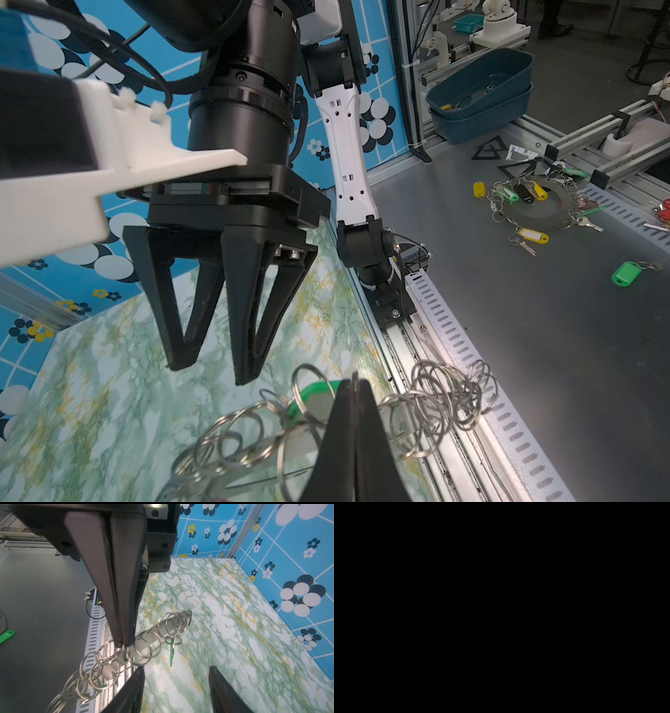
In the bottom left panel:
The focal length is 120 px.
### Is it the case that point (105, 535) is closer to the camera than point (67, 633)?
Yes.

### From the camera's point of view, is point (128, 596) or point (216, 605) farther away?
Point (216, 605).

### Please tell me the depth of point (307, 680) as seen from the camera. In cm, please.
43.2 centimetres.

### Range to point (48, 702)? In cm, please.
27.8 centimetres.

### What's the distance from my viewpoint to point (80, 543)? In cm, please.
6.9 centimetres.

